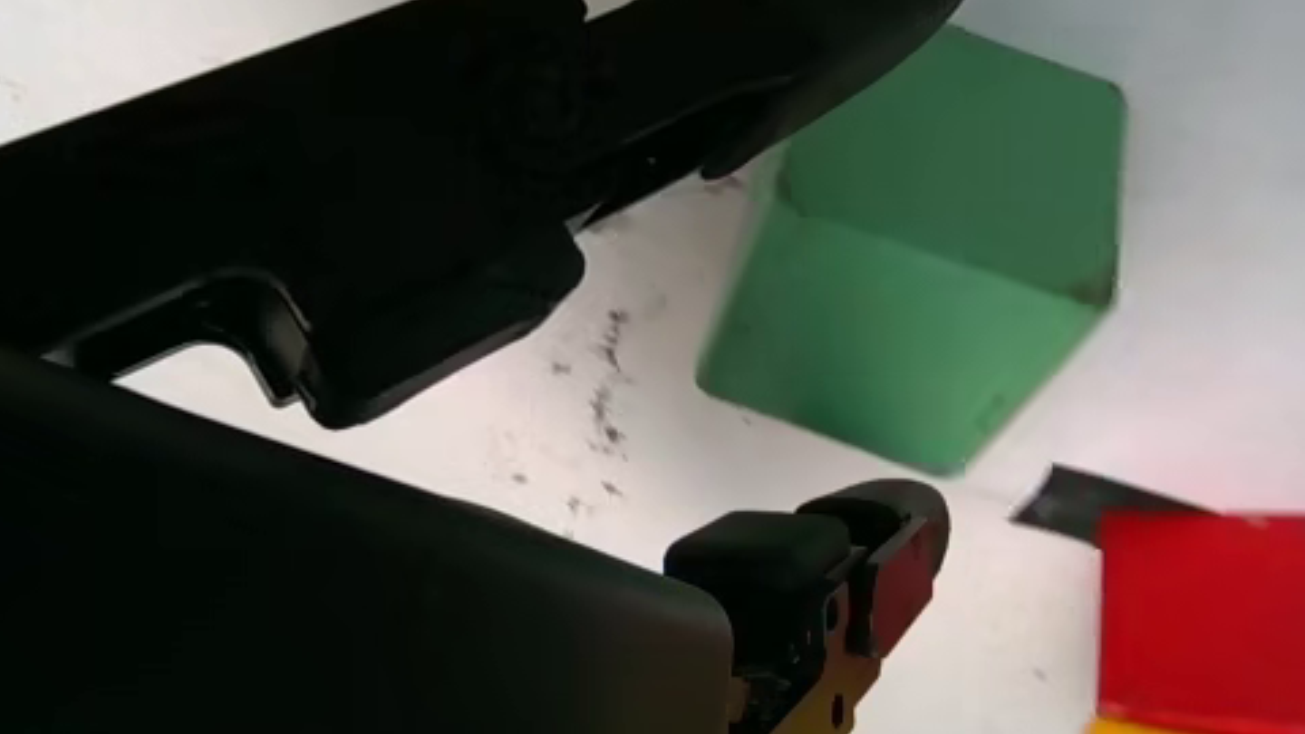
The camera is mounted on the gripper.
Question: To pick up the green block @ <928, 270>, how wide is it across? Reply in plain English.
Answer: For the green block @ <928, 270>, the width is 2 inches.

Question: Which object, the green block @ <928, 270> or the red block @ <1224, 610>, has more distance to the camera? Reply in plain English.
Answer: Of the two, the green block @ <928, 270> and the red block @ <1224, 610>, the farther is the red block.

